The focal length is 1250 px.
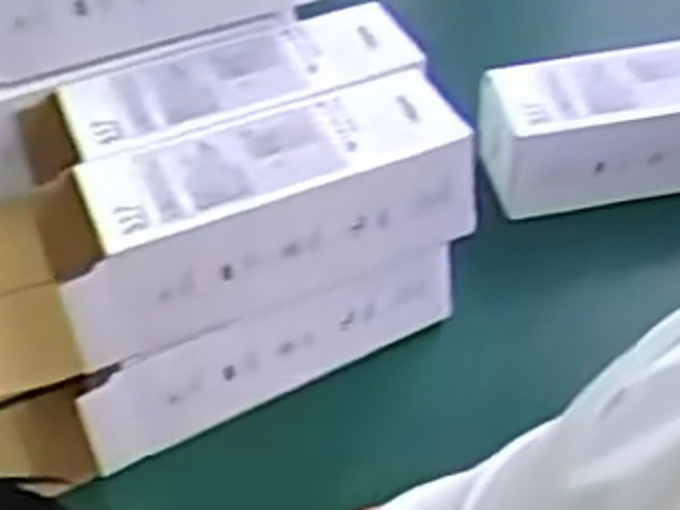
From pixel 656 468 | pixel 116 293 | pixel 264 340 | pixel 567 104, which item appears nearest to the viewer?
pixel 656 468

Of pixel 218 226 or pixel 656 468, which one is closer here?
pixel 656 468

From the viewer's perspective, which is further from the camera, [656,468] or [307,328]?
[307,328]

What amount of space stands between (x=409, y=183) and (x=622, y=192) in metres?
0.182

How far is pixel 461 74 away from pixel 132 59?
0.750 m

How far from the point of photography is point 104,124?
601mm

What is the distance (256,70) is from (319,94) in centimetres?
4.2

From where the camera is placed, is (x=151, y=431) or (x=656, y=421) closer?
(x=656, y=421)

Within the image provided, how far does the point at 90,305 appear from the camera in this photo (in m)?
0.542

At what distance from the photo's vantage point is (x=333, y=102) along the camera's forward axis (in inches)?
23.69

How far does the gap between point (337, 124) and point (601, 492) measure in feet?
1.083

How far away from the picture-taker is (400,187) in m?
0.579

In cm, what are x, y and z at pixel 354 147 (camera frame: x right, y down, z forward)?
(0.6, -5.0, 58.1)

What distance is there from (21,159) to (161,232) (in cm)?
11.7

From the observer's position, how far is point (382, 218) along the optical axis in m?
0.587

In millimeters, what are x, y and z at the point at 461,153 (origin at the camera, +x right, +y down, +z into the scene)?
(56, -47, 580)

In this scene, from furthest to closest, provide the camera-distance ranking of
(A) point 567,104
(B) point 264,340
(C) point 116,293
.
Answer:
(A) point 567,104, (B) point 264,340, (C) point 116,293

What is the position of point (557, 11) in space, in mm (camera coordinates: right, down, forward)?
(227, -255, 1332)

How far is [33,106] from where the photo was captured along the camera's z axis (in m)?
0.616

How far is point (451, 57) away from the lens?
131.7cm

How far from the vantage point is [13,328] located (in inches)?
22.67

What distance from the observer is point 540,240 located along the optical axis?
2.338 feet

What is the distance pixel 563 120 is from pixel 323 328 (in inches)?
7.23
